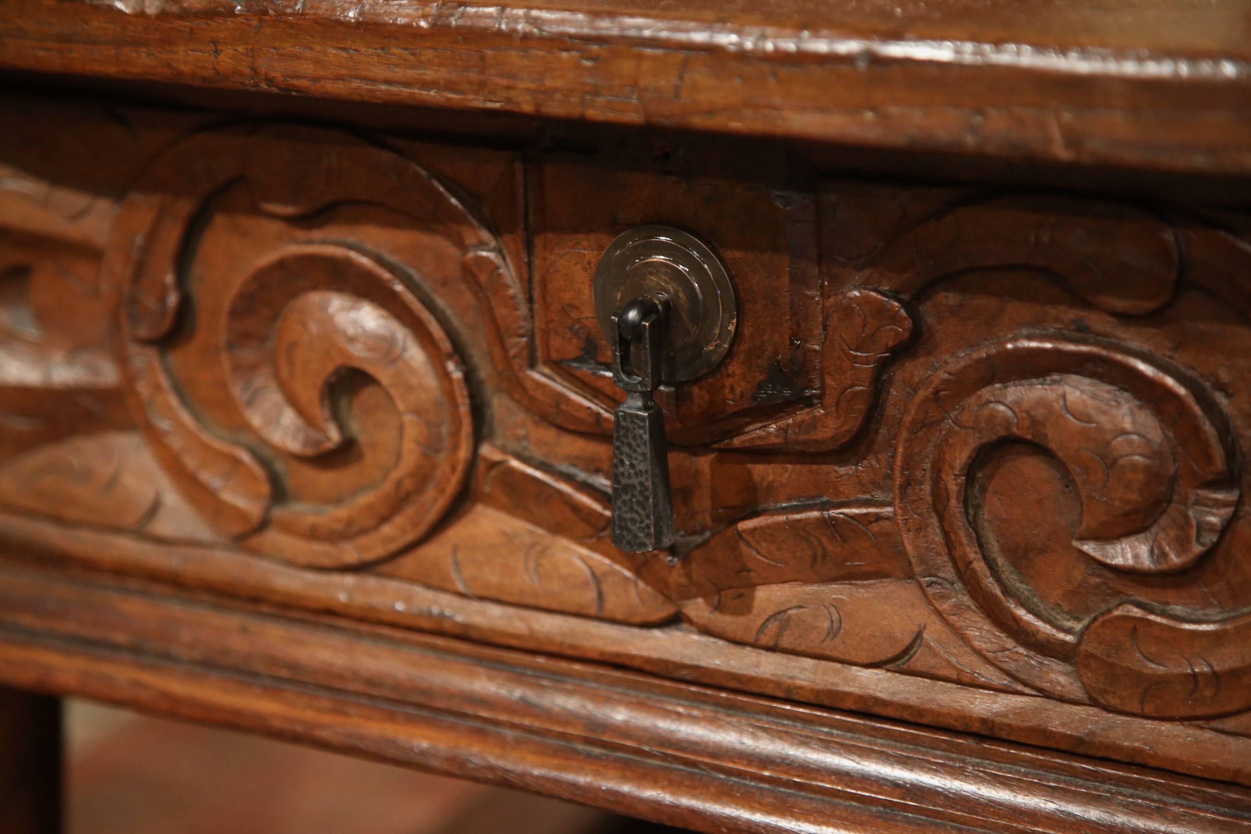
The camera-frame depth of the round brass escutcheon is 0.487 m.
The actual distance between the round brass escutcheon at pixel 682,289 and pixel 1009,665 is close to 0.121 m.
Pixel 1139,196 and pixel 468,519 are 0.199 m apart.
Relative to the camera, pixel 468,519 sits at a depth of 0.540 m.
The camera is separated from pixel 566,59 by 0.451 m.
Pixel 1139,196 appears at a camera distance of 0.445 m.
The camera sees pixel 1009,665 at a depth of 0.484 m.
